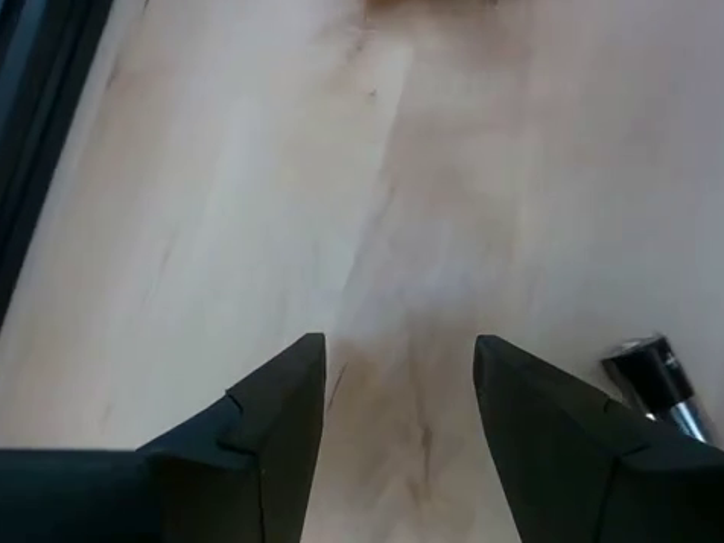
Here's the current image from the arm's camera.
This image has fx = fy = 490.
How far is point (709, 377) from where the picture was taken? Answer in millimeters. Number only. 107
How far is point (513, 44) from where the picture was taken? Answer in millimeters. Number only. 127
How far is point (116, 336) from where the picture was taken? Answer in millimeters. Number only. 130
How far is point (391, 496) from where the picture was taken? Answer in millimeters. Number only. 113
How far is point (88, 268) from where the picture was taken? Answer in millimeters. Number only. 135
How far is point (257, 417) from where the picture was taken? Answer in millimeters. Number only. 68
